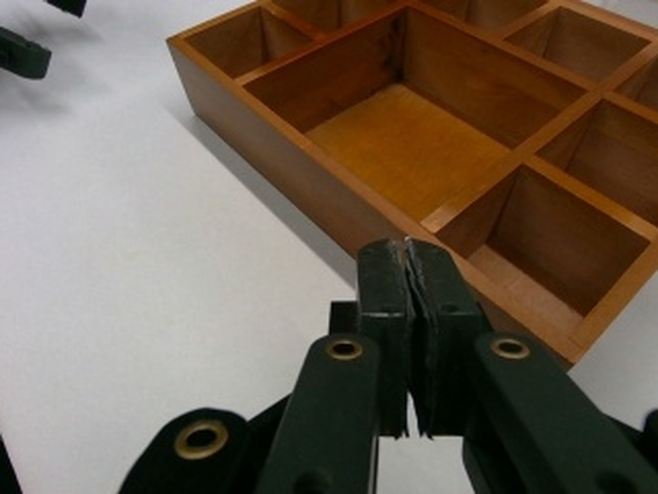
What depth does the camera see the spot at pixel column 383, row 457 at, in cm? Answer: approx. 16.4 centimetres
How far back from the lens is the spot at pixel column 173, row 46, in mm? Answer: approx. 253 millimetres
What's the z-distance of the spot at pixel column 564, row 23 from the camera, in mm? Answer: approx. 254 millimetres
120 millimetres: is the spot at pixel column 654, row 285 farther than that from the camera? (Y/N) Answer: Y
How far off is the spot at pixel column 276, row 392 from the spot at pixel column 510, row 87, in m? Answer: approx. 0.195 metres
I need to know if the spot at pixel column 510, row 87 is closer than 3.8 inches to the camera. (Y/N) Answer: N
